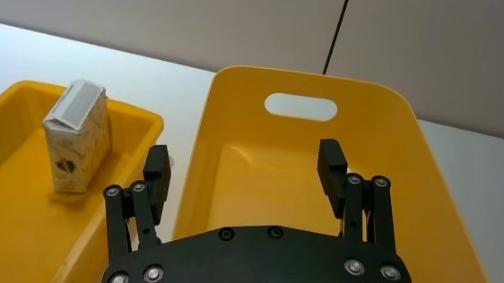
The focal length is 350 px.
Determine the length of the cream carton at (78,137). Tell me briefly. The longest visible dimension of the cream carton at (78,137) is 11.5 centimeters.
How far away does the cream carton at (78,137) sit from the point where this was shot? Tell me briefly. The cream carton at (78,137) sits 30.7 centimeters from the camera.
